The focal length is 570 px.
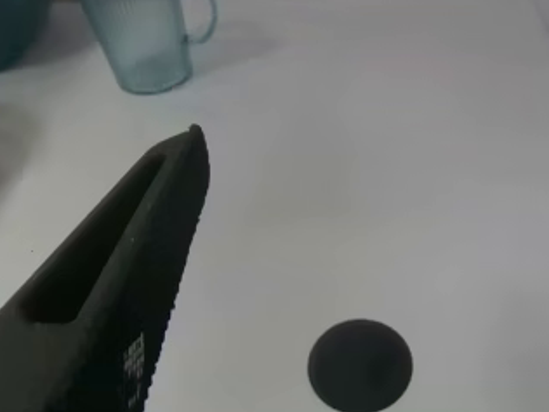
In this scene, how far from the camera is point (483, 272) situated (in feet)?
1.150

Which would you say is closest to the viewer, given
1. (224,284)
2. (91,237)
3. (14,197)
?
(91,237)

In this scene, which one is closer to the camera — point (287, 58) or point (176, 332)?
point (176, 332)

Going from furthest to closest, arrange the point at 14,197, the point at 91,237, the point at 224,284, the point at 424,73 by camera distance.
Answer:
the point at 424,73 → the point at 14,197 → the point at 224,284 → the point at 91,237

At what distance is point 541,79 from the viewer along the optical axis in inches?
19.23

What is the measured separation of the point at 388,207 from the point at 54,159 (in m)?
0.274

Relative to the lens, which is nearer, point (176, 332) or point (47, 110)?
point (176, 332)

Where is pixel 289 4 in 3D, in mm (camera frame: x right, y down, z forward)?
(18, -232, 645)

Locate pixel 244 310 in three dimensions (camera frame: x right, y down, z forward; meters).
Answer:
(-0.017, 0.064, 0.356)

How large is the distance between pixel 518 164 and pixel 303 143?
0.567ft

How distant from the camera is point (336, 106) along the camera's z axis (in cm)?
49.4

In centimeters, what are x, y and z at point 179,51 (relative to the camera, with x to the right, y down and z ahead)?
(-8.4, -14.1, 52.6)

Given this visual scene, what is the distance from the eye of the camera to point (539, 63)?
507mm

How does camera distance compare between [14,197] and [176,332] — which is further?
[14,197]

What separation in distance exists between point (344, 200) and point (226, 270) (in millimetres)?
98

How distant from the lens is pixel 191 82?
0.547 metres

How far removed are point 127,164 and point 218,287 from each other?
153mm

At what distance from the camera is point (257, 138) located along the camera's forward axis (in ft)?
1.555

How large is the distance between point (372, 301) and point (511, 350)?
0.086 meters

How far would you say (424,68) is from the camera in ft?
1.714

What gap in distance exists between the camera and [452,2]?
23.97 inches

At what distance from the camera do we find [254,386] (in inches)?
12.60

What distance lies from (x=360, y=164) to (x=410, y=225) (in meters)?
0.073
